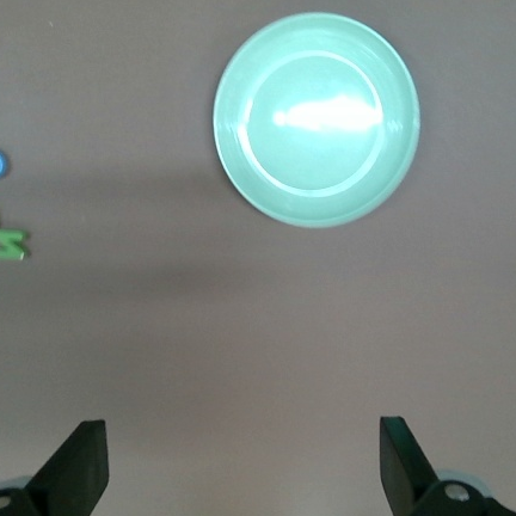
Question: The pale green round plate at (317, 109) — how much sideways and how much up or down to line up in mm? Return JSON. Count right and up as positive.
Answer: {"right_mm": 56, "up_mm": 171}

